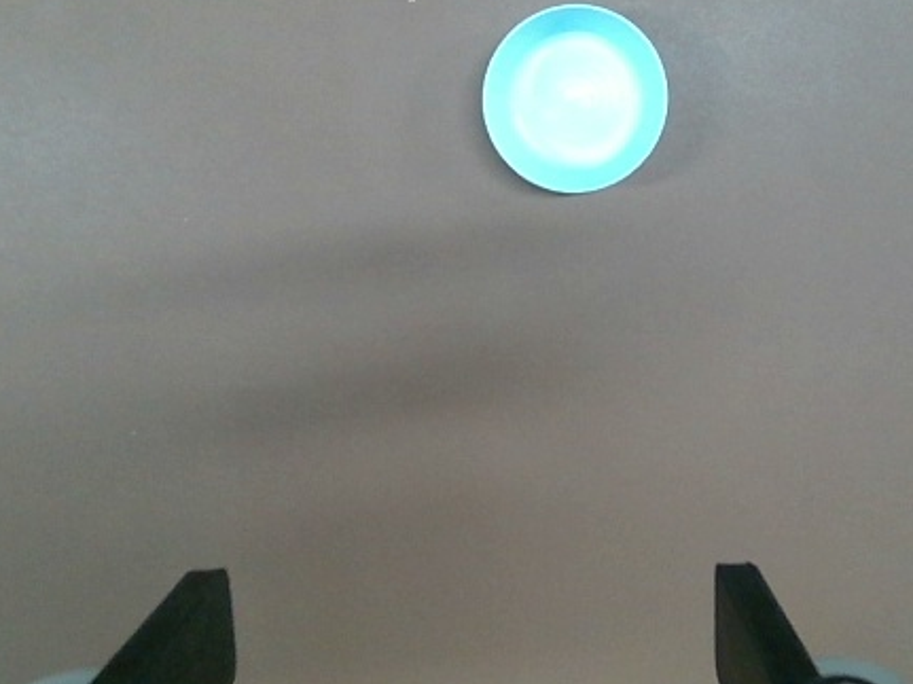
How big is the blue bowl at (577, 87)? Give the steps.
Real size: about 12.5 cm
Opposite edges: (575, 5), (575, 191)
Size in the image = 191 - 5 = 186 px
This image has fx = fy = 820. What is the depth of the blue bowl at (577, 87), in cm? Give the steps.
Distance = focal length * real size / size in the image = 820 * 12.5 / 186 = 55.1 cm
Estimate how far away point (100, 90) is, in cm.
59.9
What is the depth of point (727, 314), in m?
0.598
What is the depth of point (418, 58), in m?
0.578
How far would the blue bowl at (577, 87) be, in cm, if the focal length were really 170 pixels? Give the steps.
Distance = focal length * real size / size in the image = 170 * 12.5 / 186 = 11.4 cm
